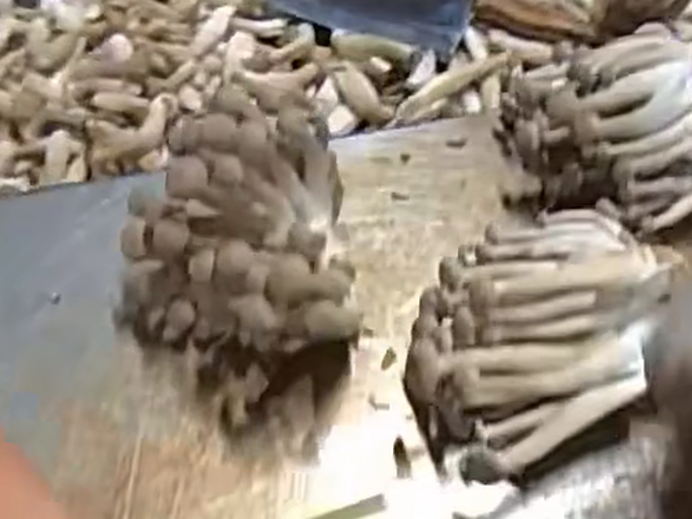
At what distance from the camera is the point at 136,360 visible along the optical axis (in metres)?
0.617

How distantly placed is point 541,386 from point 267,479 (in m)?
0.174

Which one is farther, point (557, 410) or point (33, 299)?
point (33, 299)

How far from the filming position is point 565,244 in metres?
0.607

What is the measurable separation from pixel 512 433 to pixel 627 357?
81 millimetres

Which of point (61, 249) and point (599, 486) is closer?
point (599, 486)

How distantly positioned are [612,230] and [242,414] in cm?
27.0

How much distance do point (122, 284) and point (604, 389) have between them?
322mm

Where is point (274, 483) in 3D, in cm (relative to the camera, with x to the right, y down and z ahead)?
(-4.3, 13.6, 57.0)

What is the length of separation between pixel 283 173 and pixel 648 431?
11.18 inches

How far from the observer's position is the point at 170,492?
0.564m

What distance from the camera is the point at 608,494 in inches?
22.58

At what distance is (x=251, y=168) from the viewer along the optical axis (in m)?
0.586

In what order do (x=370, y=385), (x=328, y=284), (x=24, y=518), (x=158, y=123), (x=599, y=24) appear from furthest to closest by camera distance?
(x=599, y=24) → (x=158, y=123) → (x=370, y=385) → (x=328, y=284) → (x=24, y=518)

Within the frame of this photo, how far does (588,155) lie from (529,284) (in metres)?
0.144

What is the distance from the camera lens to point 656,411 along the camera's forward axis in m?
0.609

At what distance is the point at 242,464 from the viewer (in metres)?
0.579

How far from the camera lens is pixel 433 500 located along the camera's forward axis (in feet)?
1.865

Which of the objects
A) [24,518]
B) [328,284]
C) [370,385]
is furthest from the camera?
[370,385]

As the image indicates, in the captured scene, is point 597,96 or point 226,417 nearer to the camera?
point 226,417

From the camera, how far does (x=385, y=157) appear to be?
2.411 ft

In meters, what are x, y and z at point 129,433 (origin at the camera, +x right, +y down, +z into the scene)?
(-0.135, 0.109, 0.584)

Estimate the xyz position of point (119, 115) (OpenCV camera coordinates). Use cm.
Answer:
(-20.0, -12.7, 82.8)
